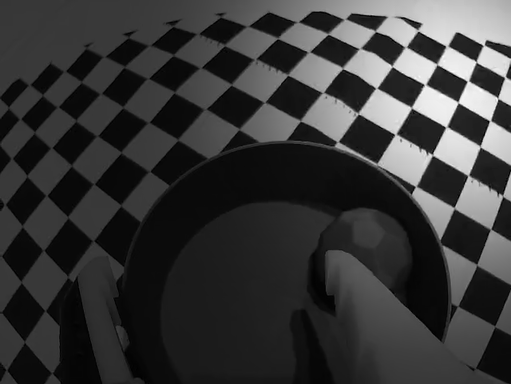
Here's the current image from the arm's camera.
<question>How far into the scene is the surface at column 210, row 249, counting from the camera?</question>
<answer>170mm</answer>
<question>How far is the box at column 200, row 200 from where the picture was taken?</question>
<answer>159mm</answer>
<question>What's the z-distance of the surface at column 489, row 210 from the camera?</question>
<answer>178mm</answer>
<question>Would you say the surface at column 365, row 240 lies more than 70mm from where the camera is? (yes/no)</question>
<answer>yes</answer>
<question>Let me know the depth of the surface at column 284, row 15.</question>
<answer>237mm</answer>
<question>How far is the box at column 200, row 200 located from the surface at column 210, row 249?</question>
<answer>23mm</answer>
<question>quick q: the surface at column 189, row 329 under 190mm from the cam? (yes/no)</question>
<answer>yes</answer>
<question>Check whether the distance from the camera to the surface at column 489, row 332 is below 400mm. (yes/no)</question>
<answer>yes</answer>
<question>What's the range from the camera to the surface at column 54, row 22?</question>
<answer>248mm</answer>
